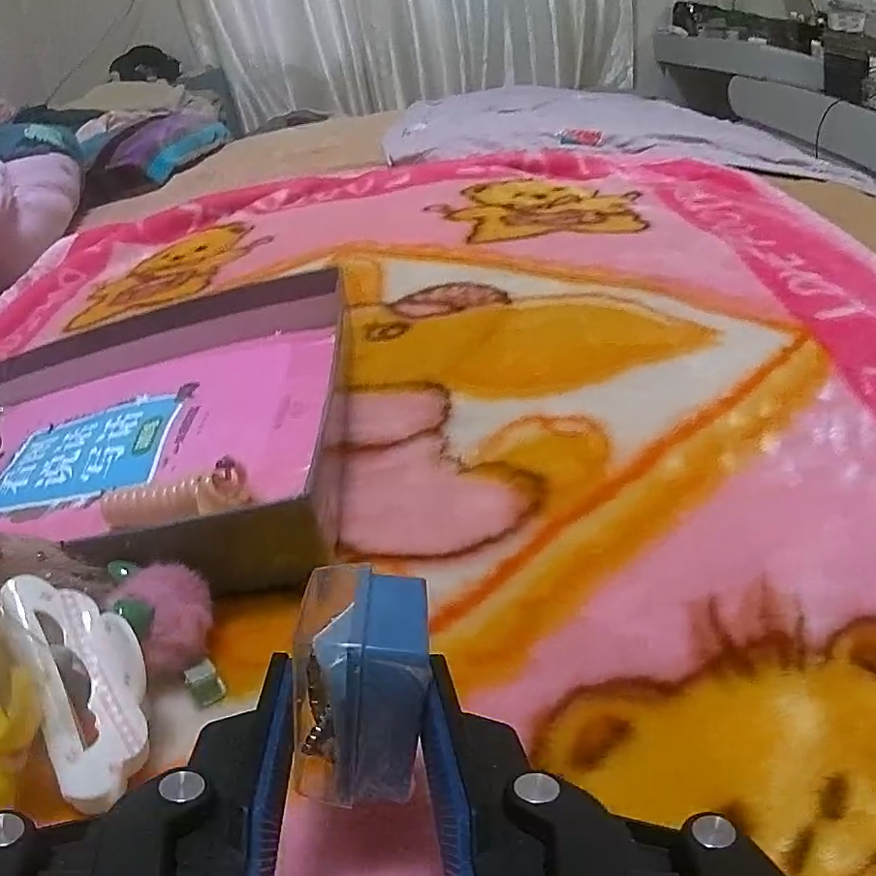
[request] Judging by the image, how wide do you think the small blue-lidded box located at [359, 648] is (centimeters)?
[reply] Around 2.5 cm
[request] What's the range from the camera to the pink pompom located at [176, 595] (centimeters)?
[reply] Around 19.2 cm
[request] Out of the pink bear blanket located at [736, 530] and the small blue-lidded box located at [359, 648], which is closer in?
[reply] The small blue-lidded box
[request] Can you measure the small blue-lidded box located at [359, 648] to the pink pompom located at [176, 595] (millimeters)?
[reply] Around 107 mm
